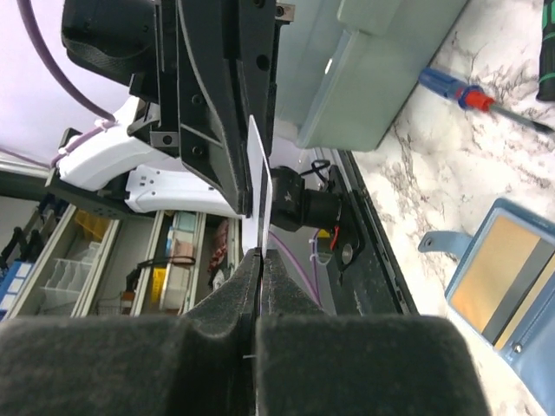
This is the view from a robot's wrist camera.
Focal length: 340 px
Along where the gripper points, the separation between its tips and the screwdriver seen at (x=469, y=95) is 20 cm.
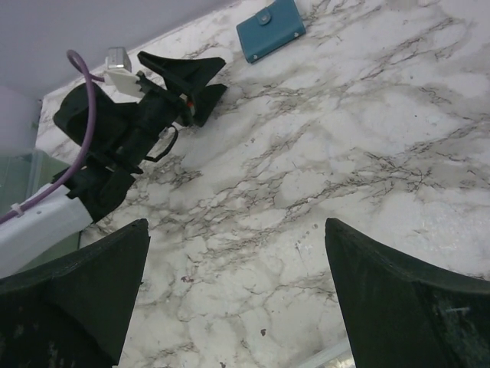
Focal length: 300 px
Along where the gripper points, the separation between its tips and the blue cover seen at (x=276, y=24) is 42 cm.
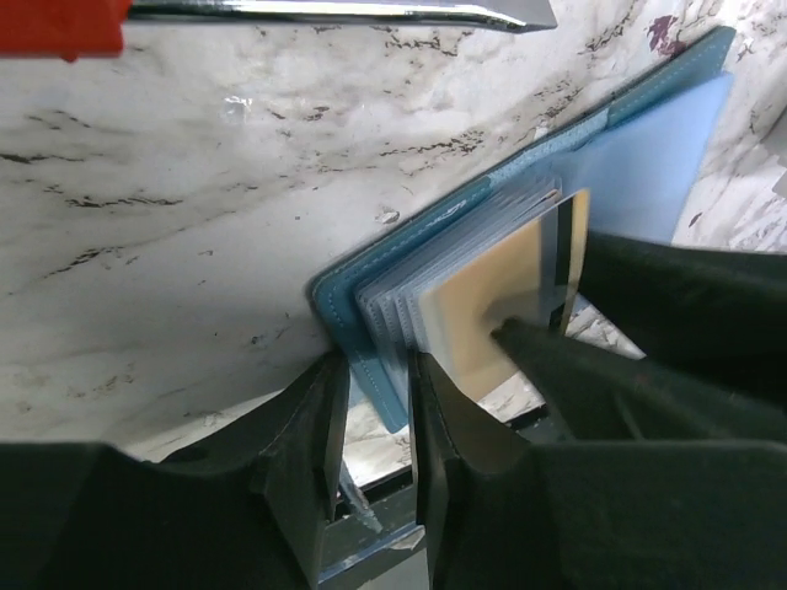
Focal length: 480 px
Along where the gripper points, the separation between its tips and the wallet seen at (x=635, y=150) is 6 cm.
